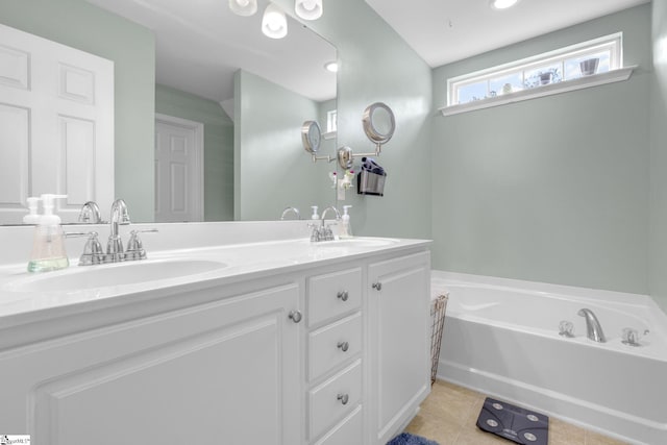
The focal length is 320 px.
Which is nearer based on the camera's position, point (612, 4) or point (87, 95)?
point (87, 95)

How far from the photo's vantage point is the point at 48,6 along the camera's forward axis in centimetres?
89

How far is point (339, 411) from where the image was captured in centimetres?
102

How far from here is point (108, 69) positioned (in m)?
0.99

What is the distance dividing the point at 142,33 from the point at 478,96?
2709mm

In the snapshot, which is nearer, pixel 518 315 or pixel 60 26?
pixel 60 26

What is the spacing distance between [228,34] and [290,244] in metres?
0.96

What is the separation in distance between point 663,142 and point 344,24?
1976 millimetres

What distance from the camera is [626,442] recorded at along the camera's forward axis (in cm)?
145

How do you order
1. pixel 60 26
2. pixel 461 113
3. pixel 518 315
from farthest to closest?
pixel 461 113, pixel 518 315, pixel 60 26

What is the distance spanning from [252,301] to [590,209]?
2.62 metres

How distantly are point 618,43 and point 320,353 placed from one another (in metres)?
2.95

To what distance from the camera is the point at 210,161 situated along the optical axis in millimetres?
1295

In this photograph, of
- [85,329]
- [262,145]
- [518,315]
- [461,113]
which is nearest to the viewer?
[85,329]

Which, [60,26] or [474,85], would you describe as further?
[474,85]

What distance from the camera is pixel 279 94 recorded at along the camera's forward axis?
1.62 metres

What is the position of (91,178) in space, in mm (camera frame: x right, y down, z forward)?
(-742, -134, 967)

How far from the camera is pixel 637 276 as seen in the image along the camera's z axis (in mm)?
2158

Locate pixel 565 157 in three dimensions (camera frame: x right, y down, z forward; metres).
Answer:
(1.76, -0.49, 2.40)

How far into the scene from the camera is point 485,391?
186cm

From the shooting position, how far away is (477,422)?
158cm

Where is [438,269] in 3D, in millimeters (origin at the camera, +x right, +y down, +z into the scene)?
(1013, 453, 3053)

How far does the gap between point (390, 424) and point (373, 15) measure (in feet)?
8.12
